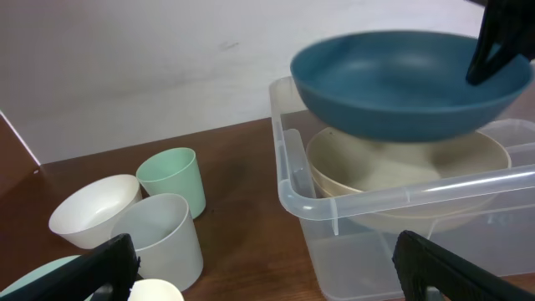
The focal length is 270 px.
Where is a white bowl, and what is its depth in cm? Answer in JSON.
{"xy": [82, 221], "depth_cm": 39.3}
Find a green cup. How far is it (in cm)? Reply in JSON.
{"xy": [164, 181], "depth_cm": 31.5}
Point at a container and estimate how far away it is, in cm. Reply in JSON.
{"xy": [491, 239], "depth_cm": 19.7}
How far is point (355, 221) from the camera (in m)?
0.174
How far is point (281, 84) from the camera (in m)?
0.368
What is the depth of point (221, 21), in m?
0.525
